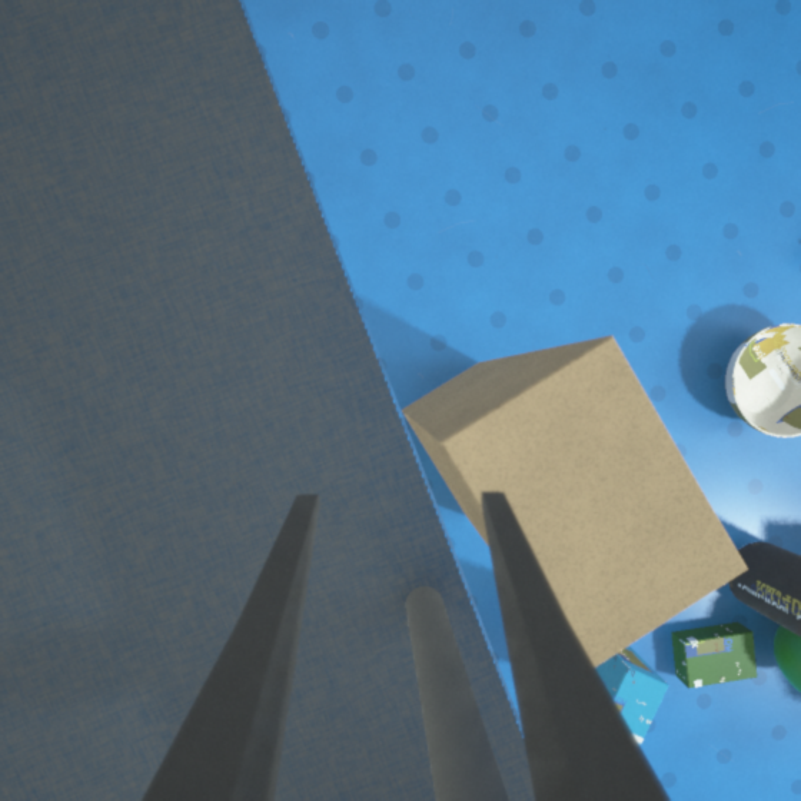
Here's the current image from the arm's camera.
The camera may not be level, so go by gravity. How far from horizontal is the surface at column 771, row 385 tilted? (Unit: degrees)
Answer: 0 degrees
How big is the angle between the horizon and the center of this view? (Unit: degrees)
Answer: 86 degrees
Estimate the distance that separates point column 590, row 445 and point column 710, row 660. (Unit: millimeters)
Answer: 340 millimetres
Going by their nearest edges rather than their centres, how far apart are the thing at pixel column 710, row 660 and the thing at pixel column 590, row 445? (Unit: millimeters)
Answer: 172 millimetres
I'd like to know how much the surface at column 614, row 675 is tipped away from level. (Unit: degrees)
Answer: 89 degrees
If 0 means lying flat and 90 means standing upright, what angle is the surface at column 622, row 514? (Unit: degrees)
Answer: 0 degrees
